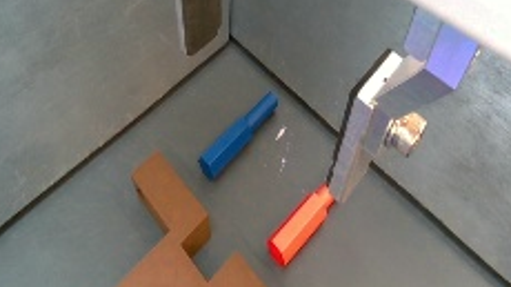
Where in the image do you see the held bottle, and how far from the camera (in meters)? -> The camera can't see the held bottle from here.
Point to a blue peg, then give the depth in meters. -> [236, 134], 0.34 m
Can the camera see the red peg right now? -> yes
